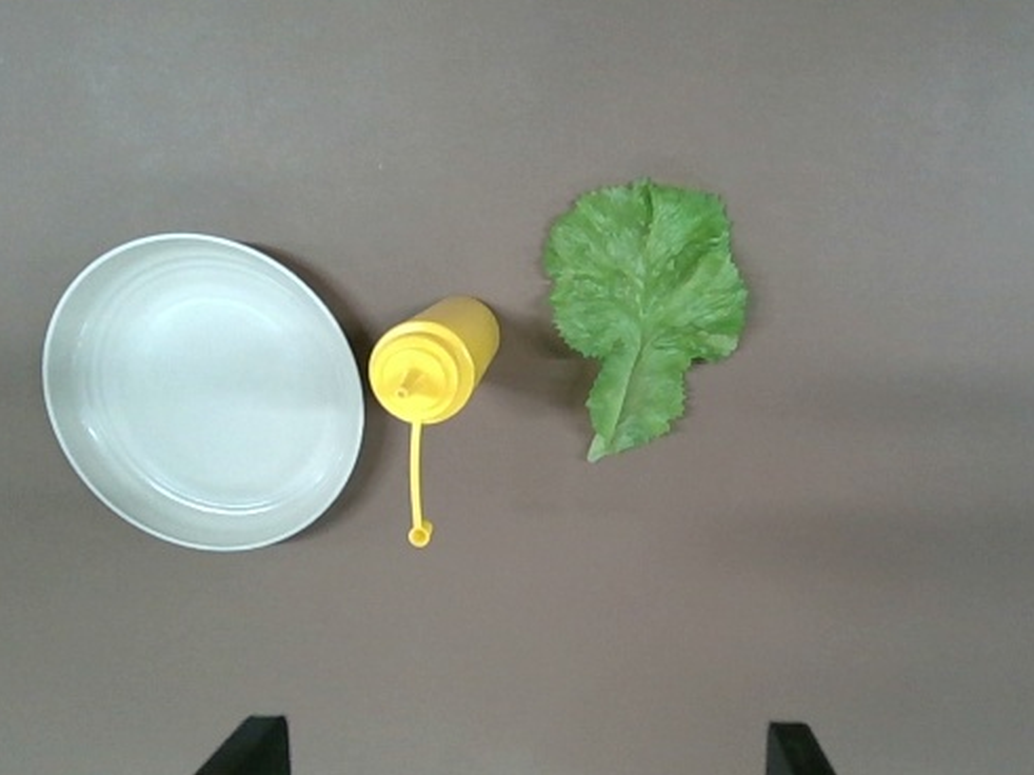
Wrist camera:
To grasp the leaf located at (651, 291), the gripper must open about 11 cm.
